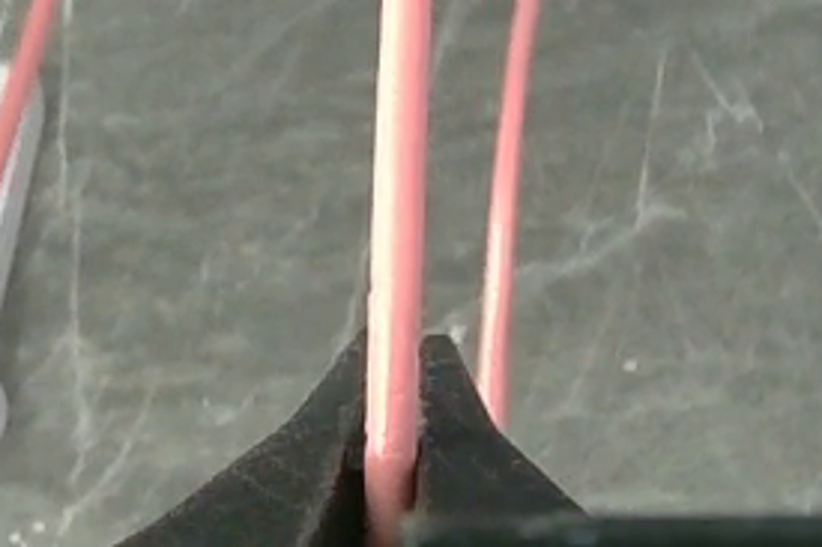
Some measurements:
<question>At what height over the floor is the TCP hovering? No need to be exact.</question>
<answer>13in.</answer>
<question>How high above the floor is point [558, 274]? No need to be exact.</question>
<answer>0in.</answer>
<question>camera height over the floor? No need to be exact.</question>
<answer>19in.</answer>
